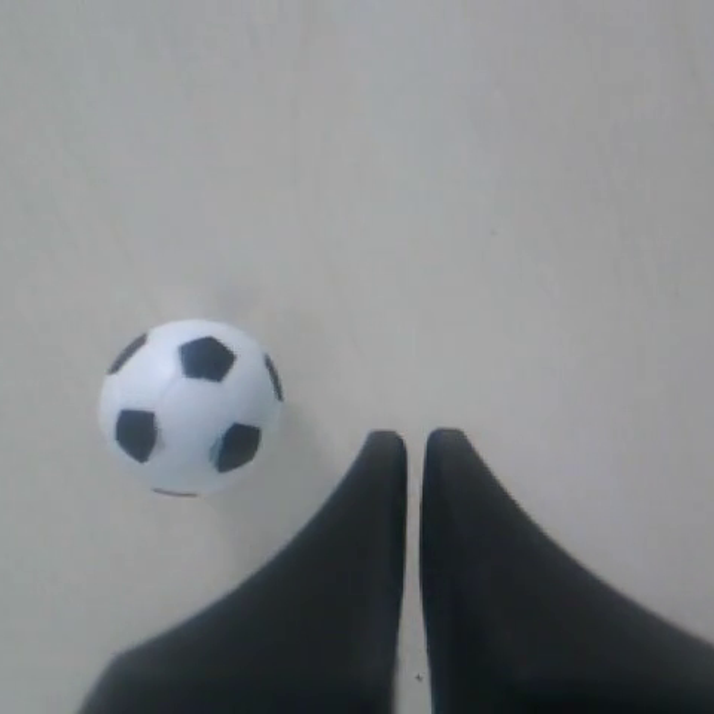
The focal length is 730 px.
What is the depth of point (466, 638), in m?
0.062
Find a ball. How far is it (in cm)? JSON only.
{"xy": [189, 400], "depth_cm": 13.3}
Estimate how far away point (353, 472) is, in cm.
9.9
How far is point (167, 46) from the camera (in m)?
0.146
